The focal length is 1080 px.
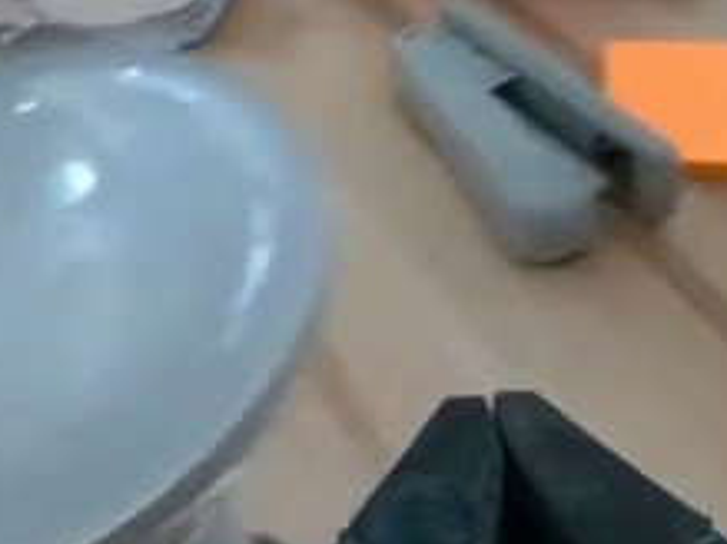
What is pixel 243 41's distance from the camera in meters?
0.46

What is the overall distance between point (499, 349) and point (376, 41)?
17.4cm

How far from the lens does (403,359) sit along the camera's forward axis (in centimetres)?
33.4

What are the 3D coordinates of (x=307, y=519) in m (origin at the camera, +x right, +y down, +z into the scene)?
(-0.015, 0.068, 0.298)

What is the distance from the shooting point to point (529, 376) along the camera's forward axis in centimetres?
32.6

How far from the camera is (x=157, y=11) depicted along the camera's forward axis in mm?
455

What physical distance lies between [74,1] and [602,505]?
437 millimetres

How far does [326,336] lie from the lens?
0.34 meters

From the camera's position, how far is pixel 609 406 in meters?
0.32

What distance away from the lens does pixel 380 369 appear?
1.088 feet

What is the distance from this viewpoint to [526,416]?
9.8 centimetres

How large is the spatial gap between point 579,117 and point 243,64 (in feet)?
0.51

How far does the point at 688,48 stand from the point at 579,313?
0.14m

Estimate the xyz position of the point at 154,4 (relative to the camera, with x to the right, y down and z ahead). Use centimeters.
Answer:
(-8.8, -11.3, 46.0)

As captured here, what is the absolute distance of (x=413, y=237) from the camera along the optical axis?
1.217 feet

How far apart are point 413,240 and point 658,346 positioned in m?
0.09

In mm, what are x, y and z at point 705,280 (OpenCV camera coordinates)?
(111, 3, 347)
